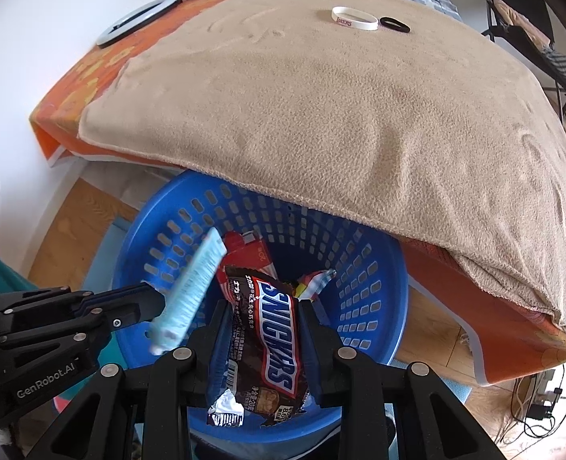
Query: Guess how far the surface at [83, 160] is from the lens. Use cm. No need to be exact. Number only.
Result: 61
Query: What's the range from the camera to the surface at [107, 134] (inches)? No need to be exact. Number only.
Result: 8
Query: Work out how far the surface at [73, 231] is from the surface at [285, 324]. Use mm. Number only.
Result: 750
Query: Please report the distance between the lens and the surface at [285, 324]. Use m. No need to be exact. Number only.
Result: 0.10
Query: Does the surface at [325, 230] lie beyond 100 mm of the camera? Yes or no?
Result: yes
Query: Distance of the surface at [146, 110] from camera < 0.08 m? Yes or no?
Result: no
